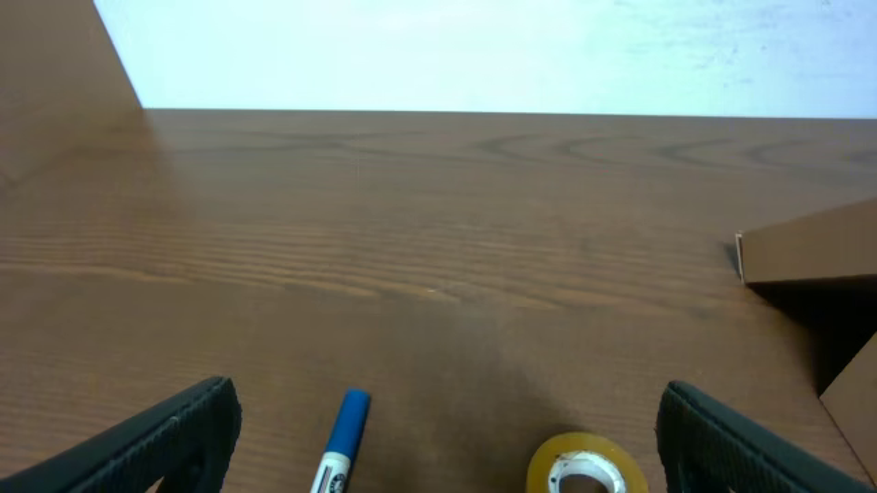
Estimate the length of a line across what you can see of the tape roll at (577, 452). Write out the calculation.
Actual span ≈ 5.0 cm
Edges: (530, 462), (636, 462)
Span in the image = 636 - 530 = 106 px
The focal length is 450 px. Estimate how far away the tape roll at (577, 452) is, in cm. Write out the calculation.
Distance from the camera = focal length * actual span / span in the image = 450 * 5.0 / 106 = 21.2 cm
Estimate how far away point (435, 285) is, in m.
0.341
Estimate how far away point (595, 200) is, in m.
0.419
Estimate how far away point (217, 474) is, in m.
0.093
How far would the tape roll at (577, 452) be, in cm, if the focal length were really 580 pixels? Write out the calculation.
Distance from the camera = focal length * actual span / span in the image = 580 * 5.0 / 106 = 27.4 cm
